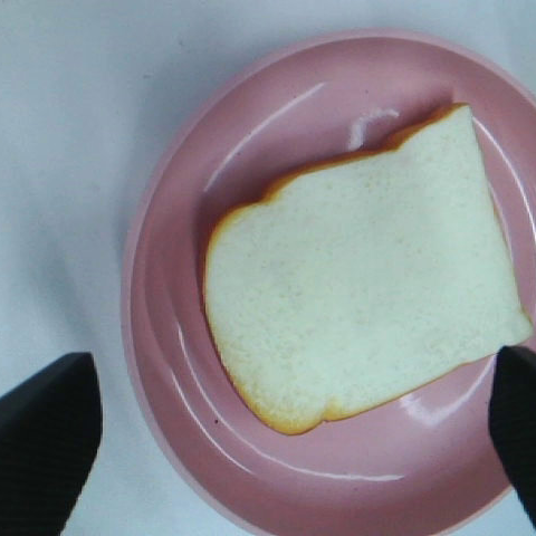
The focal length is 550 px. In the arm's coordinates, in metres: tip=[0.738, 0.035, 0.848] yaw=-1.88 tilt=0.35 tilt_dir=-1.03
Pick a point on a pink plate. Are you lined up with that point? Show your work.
Pink plate: at (410, 466)
Spot straight below the gripper: (233, 302)
Gap right in the image ≈ 0.087 m
Gap up in the image ≈ -0.085 m
Image right, in the arm's axes = (cos(yaw), sin(yaw)) = (cos(-1.88), sin(-1.88)) = (-0.304, -0.953)
Image up, in the arm's axes = (-sin(yaw), cos(yaw)) = (0.953, -0.304)
Move = gap right × image right + gap up × image up = 0.087 × (-0.304, -0.953) + (-0.085) × (0.953, -0.304) = (-0.107, -0.057) m
Goal = tip + move = (0.738, 0.035) + (-0.107, -0.057) = (0.631, -0.022) m
Distance to move = √((-0.107)² + (-0.057)²) = 0.121 m
Lined up (within 0.02 m)? 0.121 ≥ 0.02, so no
